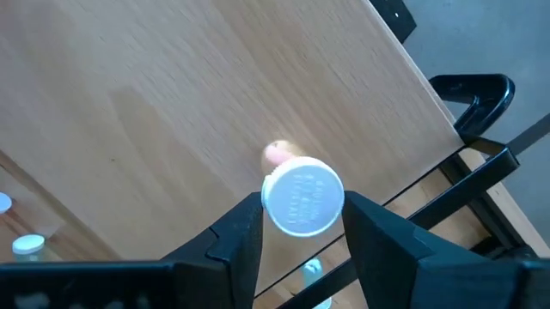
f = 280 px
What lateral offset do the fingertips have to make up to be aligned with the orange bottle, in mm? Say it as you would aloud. Four millimetres left
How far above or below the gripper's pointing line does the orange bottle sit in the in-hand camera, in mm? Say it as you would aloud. Nine millimetres up
